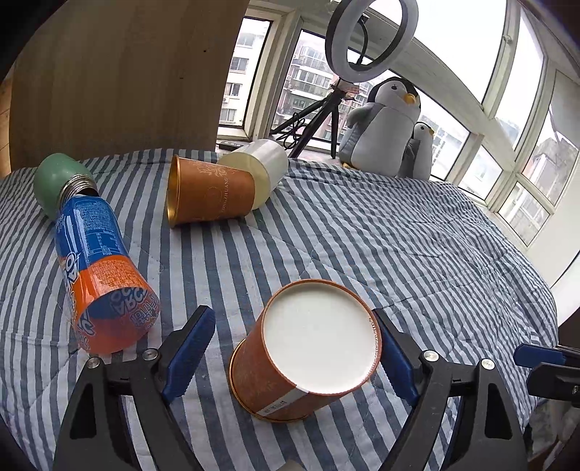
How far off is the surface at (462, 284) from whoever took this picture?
289 millimetres
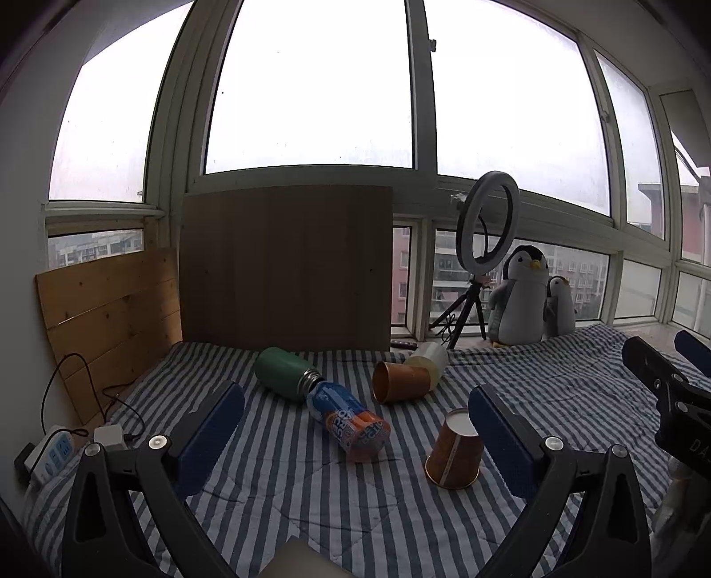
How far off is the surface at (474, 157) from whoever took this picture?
680 millimetres
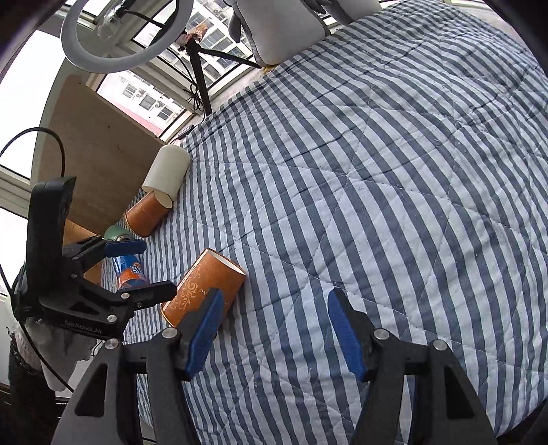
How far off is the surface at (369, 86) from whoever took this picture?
204 millimetres
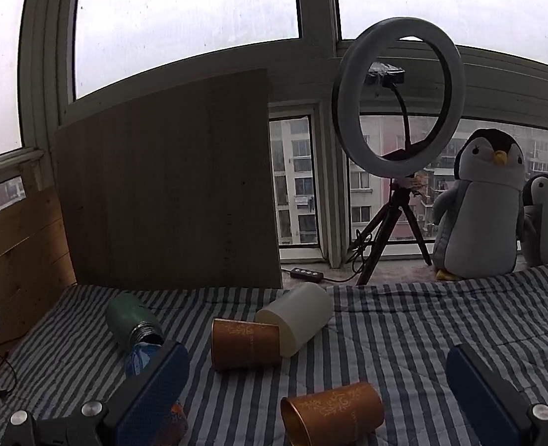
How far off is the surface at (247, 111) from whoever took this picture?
519 millimetres
